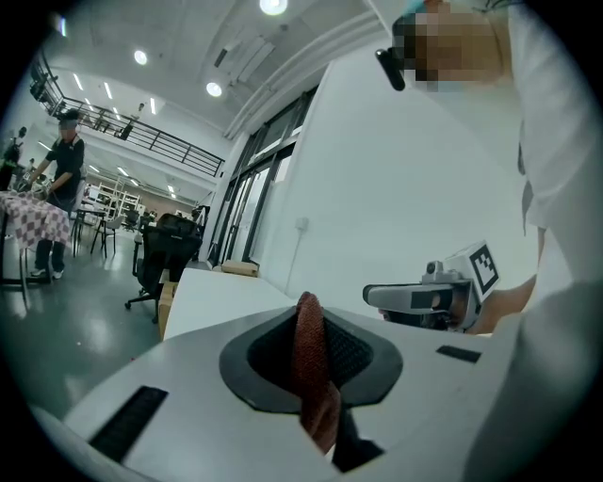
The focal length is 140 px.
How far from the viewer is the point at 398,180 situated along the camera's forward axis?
60.7cm

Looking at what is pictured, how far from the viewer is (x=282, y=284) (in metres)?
0.988

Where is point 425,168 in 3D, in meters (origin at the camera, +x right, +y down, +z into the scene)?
(0.586, -0.338, 0.517)

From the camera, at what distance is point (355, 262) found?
671 mm

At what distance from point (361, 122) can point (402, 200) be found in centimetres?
73.5

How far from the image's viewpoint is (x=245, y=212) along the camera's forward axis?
2.461m

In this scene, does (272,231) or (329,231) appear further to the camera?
(272,231)

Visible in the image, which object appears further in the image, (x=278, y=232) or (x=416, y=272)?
(x=278, y=232)

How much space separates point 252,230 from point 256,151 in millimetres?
2410

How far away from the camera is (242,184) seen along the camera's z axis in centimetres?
310.6

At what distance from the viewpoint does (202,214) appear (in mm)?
3301

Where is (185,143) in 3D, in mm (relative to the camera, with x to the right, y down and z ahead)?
(-3642, -2950, 3116)

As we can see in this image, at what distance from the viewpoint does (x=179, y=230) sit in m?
0.932

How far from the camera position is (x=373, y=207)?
0.672m

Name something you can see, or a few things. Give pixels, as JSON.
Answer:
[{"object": "reddish cloth", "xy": [311, 358]}]

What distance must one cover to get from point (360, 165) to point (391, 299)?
869 mm

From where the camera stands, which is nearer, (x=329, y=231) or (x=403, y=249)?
(x=403, y=249)

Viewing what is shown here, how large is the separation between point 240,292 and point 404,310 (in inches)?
30.58
